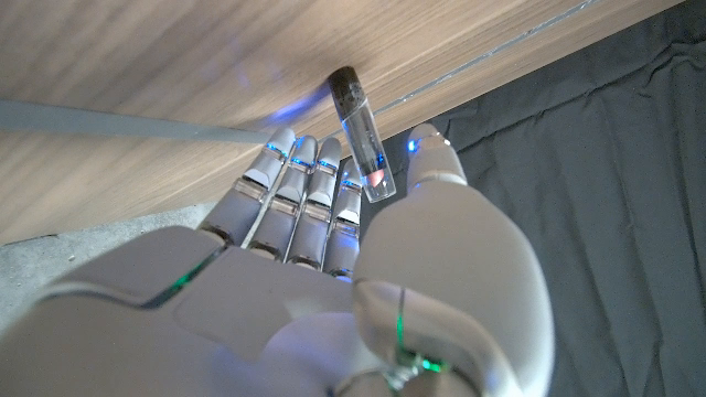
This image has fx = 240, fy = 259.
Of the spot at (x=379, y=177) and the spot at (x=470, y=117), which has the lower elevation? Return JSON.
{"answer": "spot at (x=470, y=117)"}
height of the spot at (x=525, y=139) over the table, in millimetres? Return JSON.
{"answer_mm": 106}
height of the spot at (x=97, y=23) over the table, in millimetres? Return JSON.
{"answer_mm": 0}
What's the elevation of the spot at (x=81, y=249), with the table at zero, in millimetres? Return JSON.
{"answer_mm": 18}
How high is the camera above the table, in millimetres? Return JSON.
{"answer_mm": 63}
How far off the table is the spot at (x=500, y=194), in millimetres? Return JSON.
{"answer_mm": 201}
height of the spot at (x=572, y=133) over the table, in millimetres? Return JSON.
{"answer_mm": 128}
